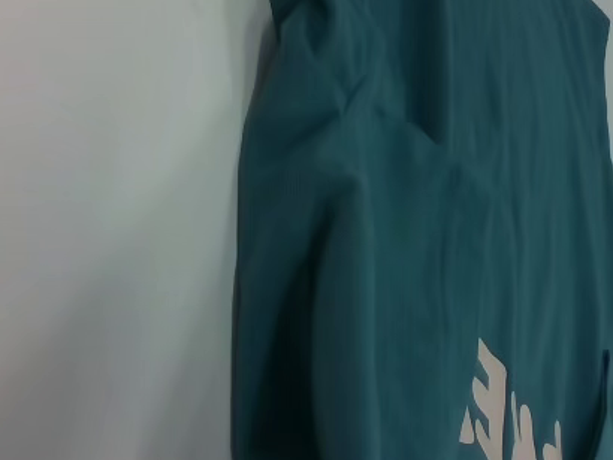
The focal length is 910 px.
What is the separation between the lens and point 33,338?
16.9cm

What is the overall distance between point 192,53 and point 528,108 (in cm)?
33.9

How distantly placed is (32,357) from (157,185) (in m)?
0.06

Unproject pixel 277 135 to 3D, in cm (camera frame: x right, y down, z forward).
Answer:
(-0.8, -2.6, 25.3)

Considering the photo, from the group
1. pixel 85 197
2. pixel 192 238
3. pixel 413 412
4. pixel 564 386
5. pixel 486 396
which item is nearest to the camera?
pixel 85 197

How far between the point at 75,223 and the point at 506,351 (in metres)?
0.26

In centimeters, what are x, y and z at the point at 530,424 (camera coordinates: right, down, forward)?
(10.1, 8.9, 41.2)

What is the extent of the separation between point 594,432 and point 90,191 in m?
0.36

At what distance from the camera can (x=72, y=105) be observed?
7.59 inches

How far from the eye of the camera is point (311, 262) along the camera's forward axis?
9.27 inches

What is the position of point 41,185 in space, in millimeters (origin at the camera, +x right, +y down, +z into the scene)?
(-52, -9, 180)

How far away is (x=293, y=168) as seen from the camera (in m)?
0.24

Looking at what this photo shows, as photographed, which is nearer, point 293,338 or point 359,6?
point 293,338

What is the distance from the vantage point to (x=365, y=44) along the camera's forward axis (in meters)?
0.29

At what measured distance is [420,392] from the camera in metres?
0.29

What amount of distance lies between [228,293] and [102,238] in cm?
4.5

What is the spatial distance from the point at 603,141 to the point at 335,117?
1.629ft

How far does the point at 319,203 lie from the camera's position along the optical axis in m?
0.24

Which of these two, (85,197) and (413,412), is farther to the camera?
(413,412)

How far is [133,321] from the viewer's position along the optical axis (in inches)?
7.65

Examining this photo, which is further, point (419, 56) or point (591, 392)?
point (591, 392)

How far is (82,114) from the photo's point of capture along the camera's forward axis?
0.640 feet

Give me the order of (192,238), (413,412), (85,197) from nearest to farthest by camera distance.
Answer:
(85,197), (192,238), (413,412)
